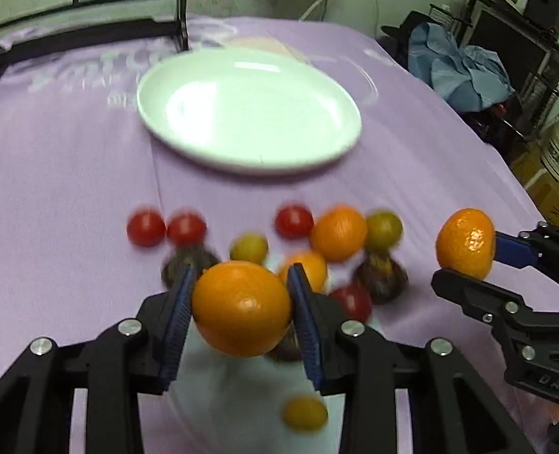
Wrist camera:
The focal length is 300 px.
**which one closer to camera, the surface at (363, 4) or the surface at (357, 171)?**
surface at (357, 171)

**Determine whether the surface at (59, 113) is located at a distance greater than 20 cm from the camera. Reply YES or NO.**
YES

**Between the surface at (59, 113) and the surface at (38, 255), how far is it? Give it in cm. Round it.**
19

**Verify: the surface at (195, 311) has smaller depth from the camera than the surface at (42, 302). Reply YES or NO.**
YES

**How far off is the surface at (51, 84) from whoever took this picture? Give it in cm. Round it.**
30

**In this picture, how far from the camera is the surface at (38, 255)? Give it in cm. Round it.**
18

